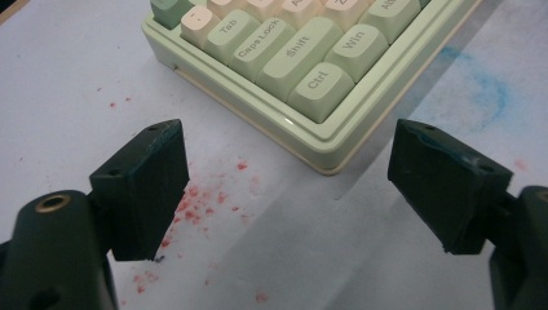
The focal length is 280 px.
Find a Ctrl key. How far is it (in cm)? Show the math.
Pixel: (326, 85)
Edges: (303, 112), (339, 69)
Size in the image = sqrt((339 - 303)^2 + (112 - 69)^2) = 56 px
Real size ≈ 2.2 cm
Depth = focal length * real size / size in the image = 280 * 2.2 / 56 = 11.0 cm
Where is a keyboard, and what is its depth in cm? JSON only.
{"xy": [309, 65], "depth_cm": 11.7}
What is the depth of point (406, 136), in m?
0.089
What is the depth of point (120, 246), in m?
0.073
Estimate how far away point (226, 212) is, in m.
0.128
